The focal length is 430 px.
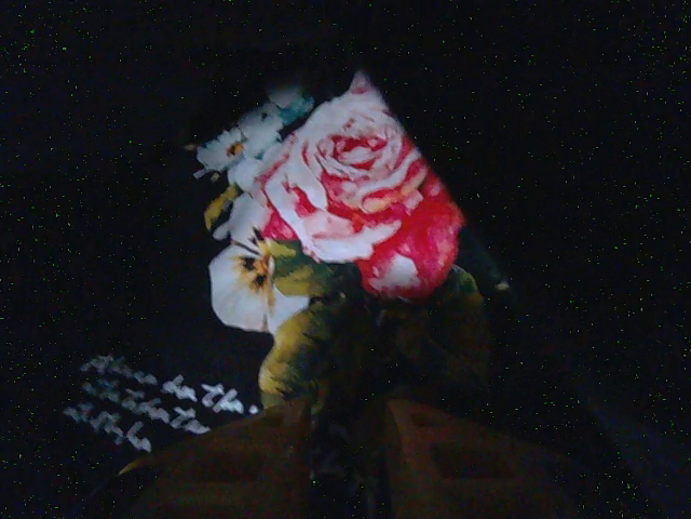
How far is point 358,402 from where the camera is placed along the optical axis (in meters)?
0.109

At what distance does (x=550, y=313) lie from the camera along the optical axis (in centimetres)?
11.0

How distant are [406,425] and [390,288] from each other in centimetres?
4.9

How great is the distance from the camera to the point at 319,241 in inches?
5.07

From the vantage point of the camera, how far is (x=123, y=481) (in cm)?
6.0

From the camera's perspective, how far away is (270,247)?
0.438ft

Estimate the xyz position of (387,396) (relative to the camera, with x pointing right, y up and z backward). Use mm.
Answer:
(12, -35, -109)

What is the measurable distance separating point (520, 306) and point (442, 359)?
26 mm

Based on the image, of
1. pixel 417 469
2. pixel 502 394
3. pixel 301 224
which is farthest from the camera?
pixel 301 224

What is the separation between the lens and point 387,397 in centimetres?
10.9

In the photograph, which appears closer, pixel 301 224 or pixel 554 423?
pixel 554 423

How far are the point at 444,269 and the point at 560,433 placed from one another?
1.91 inches

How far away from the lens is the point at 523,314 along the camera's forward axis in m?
0.112

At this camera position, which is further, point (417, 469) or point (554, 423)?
point (554, 423)

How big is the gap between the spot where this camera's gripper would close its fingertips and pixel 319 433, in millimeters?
18

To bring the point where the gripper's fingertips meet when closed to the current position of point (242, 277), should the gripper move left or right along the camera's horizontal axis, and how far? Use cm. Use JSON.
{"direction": "left", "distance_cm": 3.2}

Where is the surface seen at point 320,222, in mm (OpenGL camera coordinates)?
(-6, 12, -131)

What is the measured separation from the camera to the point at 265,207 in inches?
5.50

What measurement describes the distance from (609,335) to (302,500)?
0.260 feet

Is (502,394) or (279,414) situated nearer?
(279,414)

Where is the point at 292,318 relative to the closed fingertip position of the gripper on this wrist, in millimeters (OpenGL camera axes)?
(-15, 19, -29)

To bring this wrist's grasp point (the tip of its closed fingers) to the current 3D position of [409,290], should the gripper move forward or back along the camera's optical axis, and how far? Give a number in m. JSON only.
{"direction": "forward", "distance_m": 0.026}

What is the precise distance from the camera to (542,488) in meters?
0.057

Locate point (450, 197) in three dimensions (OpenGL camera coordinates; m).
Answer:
(0.033, 0.019, -0.127)

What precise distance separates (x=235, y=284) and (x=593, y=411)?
4.02 inches

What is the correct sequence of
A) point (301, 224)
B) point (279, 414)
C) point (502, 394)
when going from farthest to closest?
1. point (301, 224)
2. point (502, 394)
3. point (279, 414)

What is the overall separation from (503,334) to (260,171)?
0.094 m
